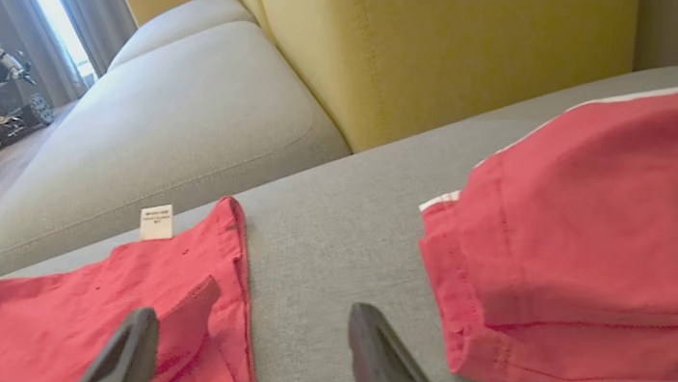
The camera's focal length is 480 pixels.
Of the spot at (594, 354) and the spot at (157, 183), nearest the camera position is the spot at (594, 354).
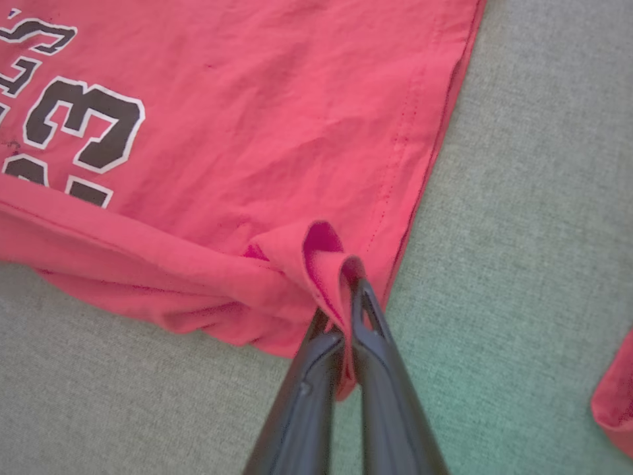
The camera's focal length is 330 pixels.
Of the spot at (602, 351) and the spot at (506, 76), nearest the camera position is the spot at (602, 351).
